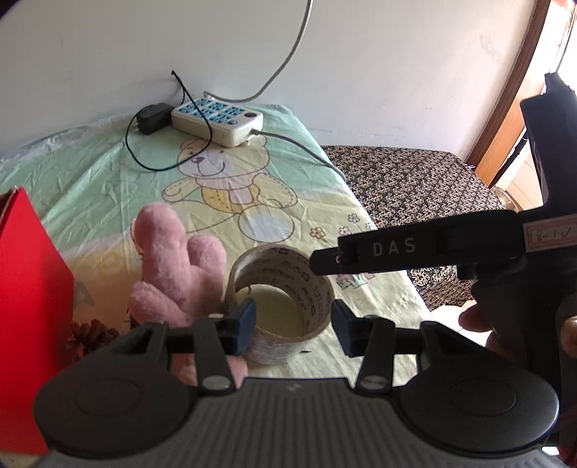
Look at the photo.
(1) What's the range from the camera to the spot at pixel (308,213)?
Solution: 13.2 inches
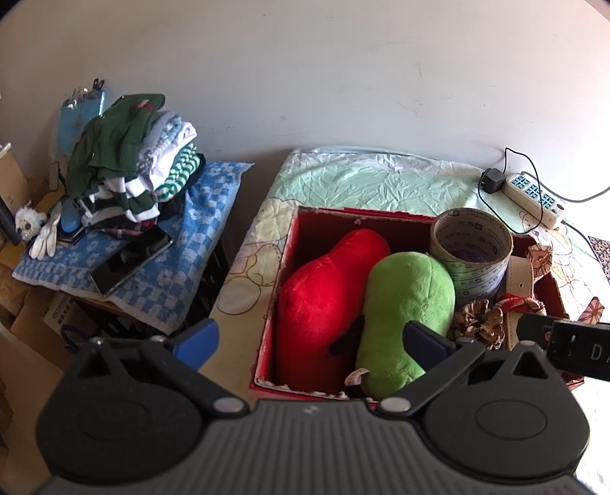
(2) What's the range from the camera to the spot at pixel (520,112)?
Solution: 18.2 inches
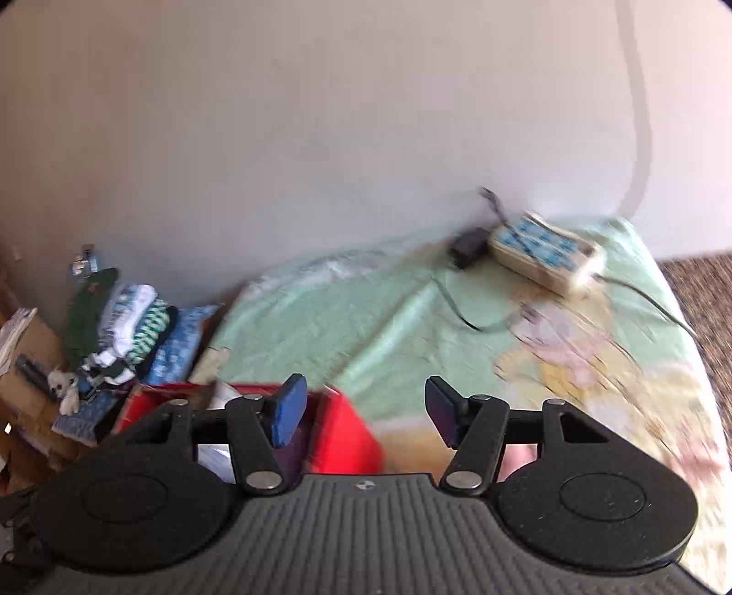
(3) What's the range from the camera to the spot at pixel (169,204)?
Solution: 25.3 inches
